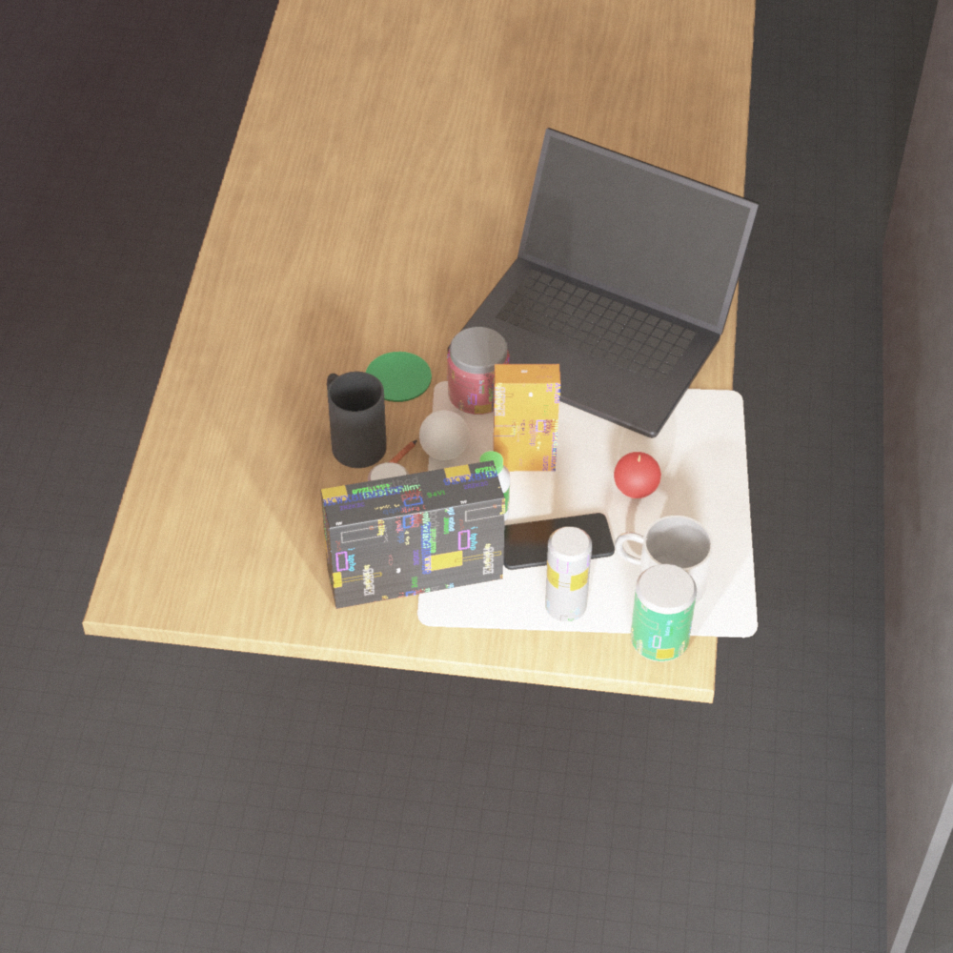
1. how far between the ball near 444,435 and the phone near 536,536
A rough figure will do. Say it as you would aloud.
Eighteen centimetres
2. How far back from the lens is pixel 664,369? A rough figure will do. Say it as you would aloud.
Two hundred seventy-two centimetres
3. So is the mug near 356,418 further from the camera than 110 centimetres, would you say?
Yes
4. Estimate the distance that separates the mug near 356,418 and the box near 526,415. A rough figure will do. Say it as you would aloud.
Twenty-two centimetres
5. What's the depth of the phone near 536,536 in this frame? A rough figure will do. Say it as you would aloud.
Two hundred fifty-four centimetres
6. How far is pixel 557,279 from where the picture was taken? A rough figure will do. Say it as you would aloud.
Two hundred eighty-three centimetres
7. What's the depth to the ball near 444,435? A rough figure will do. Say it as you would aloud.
Two hundred fifty-eight centimetres
